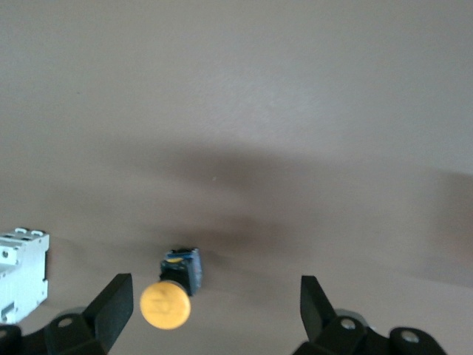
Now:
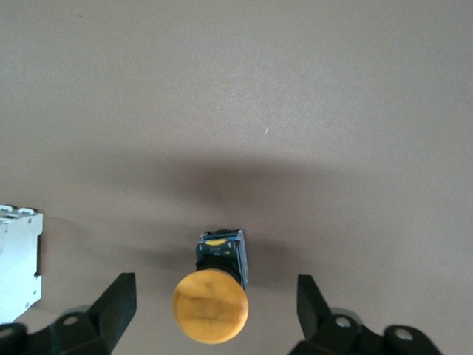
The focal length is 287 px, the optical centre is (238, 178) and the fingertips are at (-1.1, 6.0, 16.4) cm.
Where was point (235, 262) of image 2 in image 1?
[186, 275]
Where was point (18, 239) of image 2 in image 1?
[32, 255]
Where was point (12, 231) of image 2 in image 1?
[28, 250]
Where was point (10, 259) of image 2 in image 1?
[26, 269]
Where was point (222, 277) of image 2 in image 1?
[172, 287]
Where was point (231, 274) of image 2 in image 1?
[182, 284]
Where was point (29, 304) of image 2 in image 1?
[39, 302]
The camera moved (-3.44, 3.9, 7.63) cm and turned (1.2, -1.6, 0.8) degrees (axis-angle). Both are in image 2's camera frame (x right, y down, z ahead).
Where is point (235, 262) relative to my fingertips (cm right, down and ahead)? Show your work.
Match in image 1: (186, 275)
Lens distortion: small
Without the rotation = (186, 275) rotated by (-1.2, 1.6, -0.8) degrees = (195, 282)
Disparity in x = 195 - 235 = -40 px
Pixels from centre = 195 - 238 = -43 px
Depth = (focal length × move right - pixels from centre × move ahead) / disparity = (287 × (-3.44) - (-43) × 7.63) / (-40) = (-987.28 - (-328.09)) / (-40) = -659.19 / (-40) = 16.5 cm
Right of the camera = (x - centre x) × depth / focal length = (235 - 238) × 16.5 / 287 = -0.2 cm
Down from the camera = (y - centre y) × depth / focal length = (262 - 178) × 16.5 / 287 = 4.8 cm
Offset = (right, down, depth) - fingertips = (-0.2, 4.8, 16.5) - (-1.1, 6.0, 16.4) = (0.9, -1.2, 0.1) cm
Is that point where the fingertips would close? maybe
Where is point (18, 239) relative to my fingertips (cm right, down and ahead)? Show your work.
Match in image 1: (32, 255)
Lens distortion: small
Without the rotation = (32, 255) rotated by (-1.2, 1.6, -0.8) degrees = (44, 263)
Disparity in x = 44 - 18 = 26 px
Pixels from centre = 44 - 238 = -194 px
Depth = (focal length × move right - pixels from centre × move ahead) / disparity = (287 × (-3.44) - (-194) × 7.63) / 26 = (-987.28 - (-1480.22)) / 26 = 492.94 / 26 = 19.0 cm
Right of the camera = (x - centre x) × depth / focal length = (18 - 238) × 19.0 / 287 = -14.6 cm
Down from the camera = (y - centre y) × depth / focal length = (239 - 178) × 19.0 / 287 = 4.0 cm
Offset = (right, down, depth) - fingertips = (-14.6, 4.0, 19.0) - (-1.1, 6.0, 16.4) = (-13.5, -2.0, 2.6) cm
Is that point where the fingertips would close? no
